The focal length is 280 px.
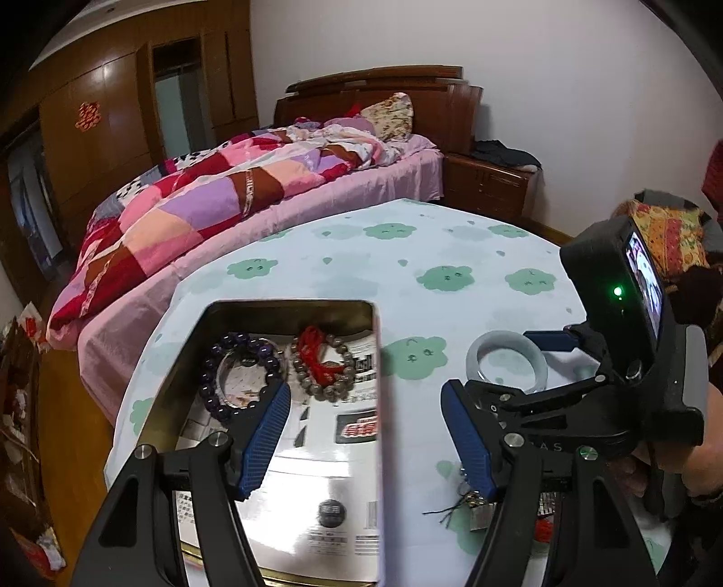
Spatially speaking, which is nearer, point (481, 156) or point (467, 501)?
point (467, 501)

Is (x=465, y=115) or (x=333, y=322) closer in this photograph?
(x=333, y=322)

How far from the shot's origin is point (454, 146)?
1380 mm

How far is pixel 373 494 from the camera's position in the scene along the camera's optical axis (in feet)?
0.46

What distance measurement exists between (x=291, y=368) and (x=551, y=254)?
1.151 feet

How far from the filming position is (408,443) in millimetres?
169

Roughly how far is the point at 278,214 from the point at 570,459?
92.9 centimetres

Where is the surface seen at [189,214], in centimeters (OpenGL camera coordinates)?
(-52.0, 28.8, -66.8)

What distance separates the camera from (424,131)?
56.54 inches

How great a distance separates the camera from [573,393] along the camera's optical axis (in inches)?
4.51

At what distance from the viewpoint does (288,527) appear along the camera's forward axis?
0.400ft

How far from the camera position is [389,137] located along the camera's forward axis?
4.534 feet

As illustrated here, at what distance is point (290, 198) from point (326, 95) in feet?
5.29

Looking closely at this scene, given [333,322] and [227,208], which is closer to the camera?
[333,322]

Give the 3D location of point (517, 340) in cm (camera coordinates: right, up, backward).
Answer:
(13.2, -2.5, -21.6)

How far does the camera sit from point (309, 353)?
20.9 cm

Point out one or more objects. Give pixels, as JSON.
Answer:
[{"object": "dark purple bead bracelet", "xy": [244, 375]}, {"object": "grey-brown bead bracelet", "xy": [323, 370]}]

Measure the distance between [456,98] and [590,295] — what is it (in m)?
1.75
